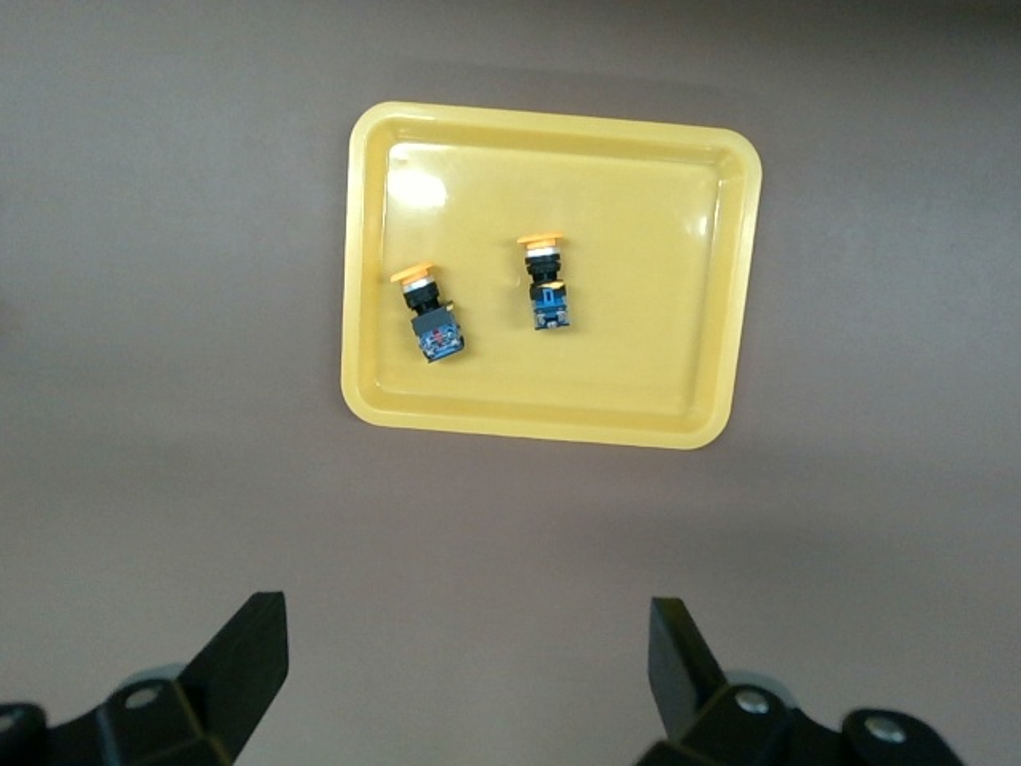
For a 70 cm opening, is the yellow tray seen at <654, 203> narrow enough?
Yes

